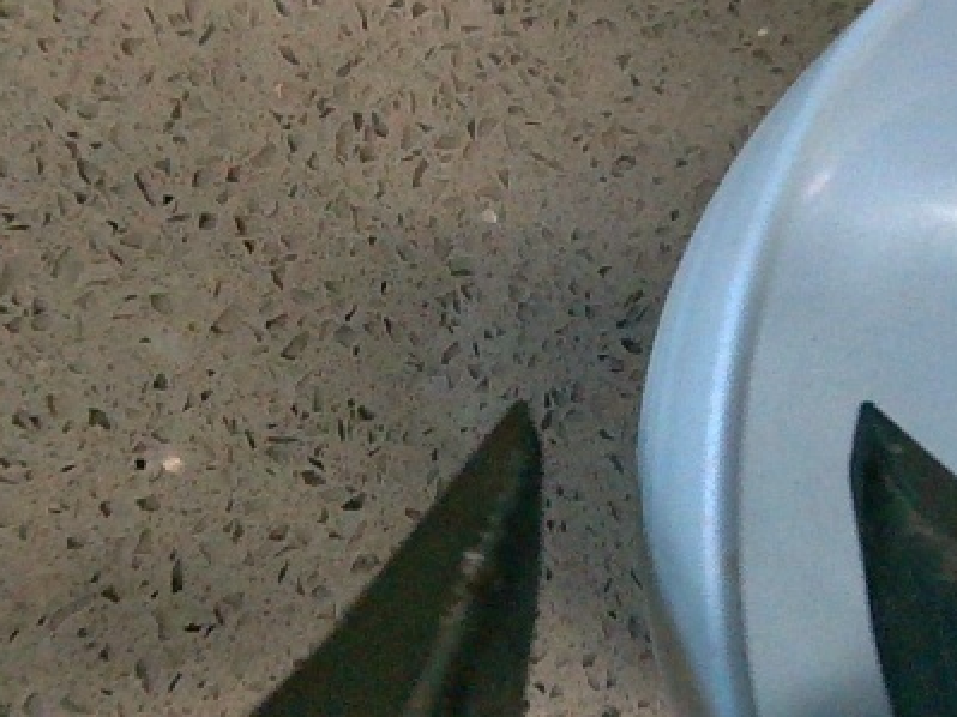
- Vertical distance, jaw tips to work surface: 31 millimetres
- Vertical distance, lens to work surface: 125 millimetres
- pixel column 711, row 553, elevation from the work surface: 56 millimetres
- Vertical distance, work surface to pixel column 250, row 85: 0 millimetres
